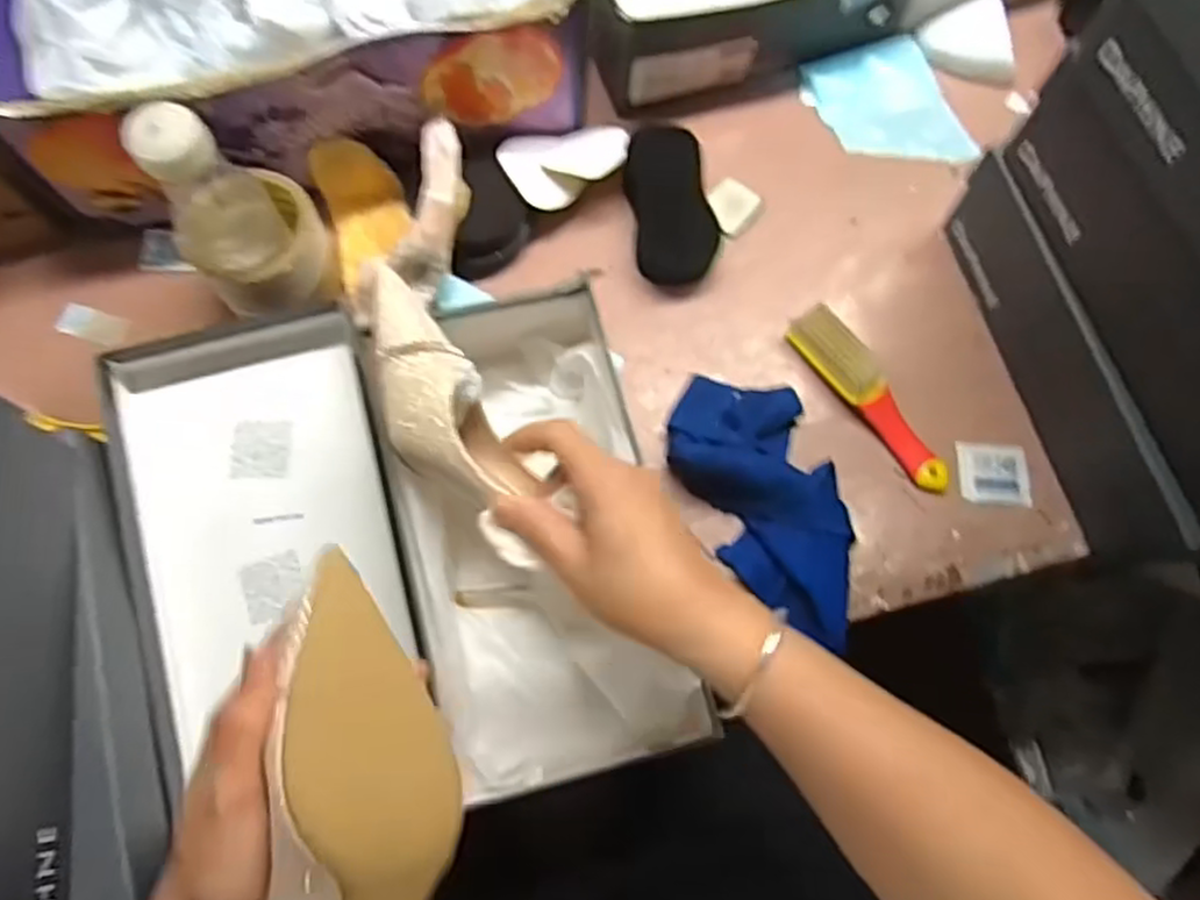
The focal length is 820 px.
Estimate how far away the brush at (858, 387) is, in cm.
58.5
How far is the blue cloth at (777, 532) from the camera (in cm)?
55.7
